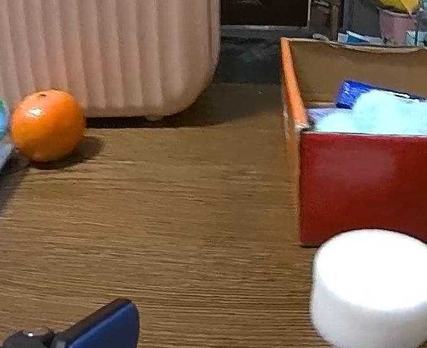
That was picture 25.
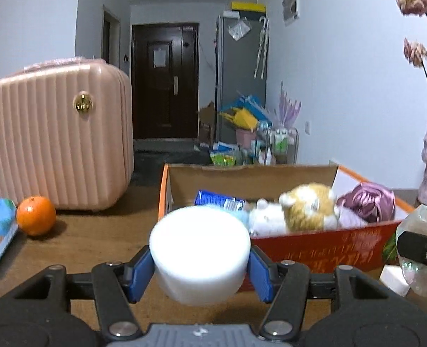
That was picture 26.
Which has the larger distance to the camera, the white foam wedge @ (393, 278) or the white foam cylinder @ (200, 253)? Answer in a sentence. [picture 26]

The white foam wedge is deeper.

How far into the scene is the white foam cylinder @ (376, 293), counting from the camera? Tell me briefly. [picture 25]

186mm from the camera.

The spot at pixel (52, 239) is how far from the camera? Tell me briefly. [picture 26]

About 320mm.

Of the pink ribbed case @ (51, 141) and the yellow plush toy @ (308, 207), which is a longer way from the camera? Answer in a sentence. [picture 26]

I'd go with the pink ribbed case.

